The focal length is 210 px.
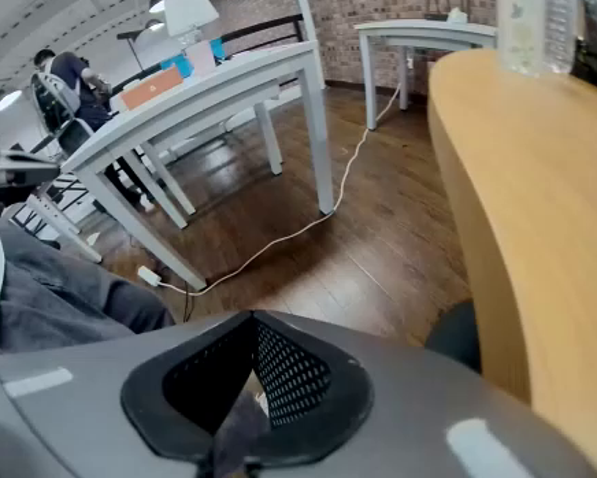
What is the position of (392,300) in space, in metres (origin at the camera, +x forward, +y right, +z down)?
(0.811, 0.372, 0.244)

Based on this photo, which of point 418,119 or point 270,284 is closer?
point 270,284

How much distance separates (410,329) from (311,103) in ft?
2.884

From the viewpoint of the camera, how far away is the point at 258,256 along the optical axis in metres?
1.013

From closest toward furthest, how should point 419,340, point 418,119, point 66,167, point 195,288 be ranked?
point 66,167, point 419,340, point 195,288, point 418,119

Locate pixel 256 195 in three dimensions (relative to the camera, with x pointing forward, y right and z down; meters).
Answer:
(1.287, -0.264, -0.281)

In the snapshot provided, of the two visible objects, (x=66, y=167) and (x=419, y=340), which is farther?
(x=419, y=340)

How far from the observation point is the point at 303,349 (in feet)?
0.250

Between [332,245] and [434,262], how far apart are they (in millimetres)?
461

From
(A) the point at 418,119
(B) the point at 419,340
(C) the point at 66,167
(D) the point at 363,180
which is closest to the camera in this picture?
(C) the point at 66,167

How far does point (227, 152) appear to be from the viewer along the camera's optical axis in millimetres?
1721

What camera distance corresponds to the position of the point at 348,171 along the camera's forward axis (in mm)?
1273

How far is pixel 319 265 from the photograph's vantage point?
948mm

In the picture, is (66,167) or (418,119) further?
(418,119)

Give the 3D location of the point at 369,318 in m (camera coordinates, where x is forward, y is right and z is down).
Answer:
(0.789, 0.274, 0.303)

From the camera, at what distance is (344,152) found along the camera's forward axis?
1.400 meters

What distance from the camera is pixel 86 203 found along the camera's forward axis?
5.440 feet

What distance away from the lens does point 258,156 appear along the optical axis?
1569 mm

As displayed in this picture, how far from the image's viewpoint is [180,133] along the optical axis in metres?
0.480

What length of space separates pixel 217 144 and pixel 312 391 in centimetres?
225.2

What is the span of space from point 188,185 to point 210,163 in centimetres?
30.7

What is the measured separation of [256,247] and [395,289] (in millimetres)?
661

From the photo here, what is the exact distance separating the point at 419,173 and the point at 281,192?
0.854 metres
